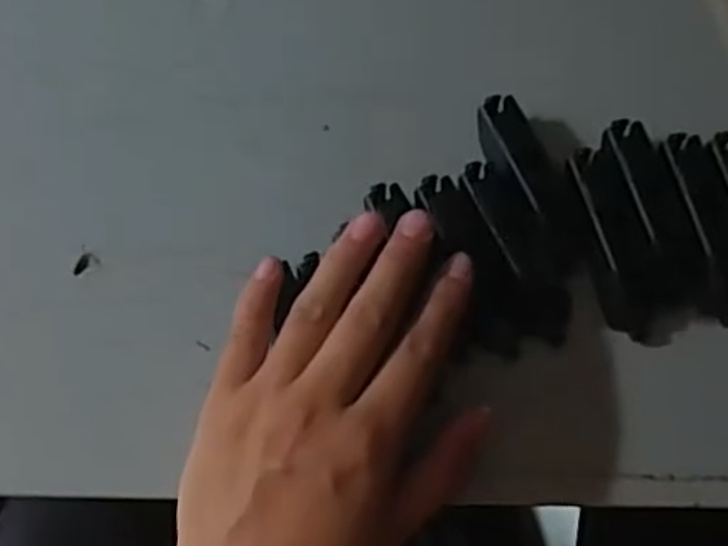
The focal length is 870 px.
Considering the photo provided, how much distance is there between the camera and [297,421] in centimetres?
28.8

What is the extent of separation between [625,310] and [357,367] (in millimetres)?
117

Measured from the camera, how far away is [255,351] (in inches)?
12.14

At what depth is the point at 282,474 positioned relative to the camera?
28.8cm

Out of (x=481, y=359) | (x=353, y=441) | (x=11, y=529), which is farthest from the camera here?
(x=11, y=529)

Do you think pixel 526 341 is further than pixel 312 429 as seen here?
Yes

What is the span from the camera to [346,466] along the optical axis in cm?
28.5

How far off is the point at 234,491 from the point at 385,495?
0.05 meters

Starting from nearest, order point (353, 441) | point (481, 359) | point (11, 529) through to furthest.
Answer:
1. point (353, 441)
2. point (481, 359)
3. point (11, 529)

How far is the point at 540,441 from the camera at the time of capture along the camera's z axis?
338mm

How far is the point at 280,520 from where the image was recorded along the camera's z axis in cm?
28.7

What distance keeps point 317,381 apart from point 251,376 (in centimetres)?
2.7

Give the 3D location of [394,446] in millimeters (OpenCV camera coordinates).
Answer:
(10, 57, 292)

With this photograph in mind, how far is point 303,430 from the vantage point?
0.29 meters

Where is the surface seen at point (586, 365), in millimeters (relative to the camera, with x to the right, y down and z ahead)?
(84, 36, 351)

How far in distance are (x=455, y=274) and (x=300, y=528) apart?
0.10m

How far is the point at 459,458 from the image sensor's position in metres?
0.32

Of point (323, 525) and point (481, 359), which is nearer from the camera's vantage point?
point (323, 525)

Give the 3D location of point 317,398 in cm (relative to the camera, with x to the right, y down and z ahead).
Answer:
(-1.6, 4.2, 29.1)

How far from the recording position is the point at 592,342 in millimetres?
354

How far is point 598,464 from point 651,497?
22 millimetres

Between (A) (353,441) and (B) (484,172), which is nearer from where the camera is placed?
(A) (353,441)
